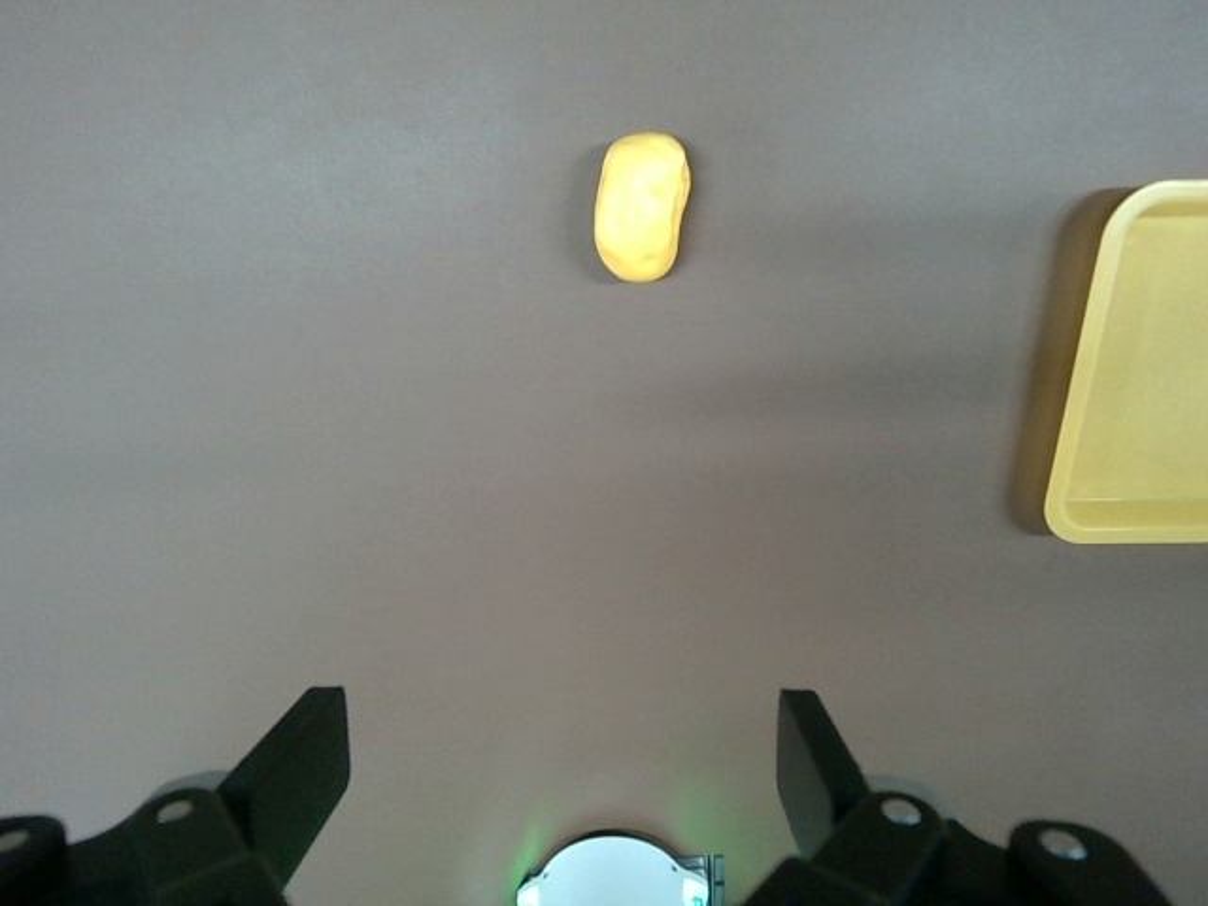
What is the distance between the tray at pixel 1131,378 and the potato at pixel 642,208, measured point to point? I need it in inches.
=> ~15.0 in
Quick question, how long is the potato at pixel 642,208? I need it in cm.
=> 8.8 cm end to end.
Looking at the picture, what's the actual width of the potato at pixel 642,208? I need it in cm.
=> I'd estimate 5.6 cm.
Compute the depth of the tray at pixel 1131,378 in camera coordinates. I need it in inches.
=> About 20.8 in.
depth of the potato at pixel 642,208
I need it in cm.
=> It's 44.1 cm away.
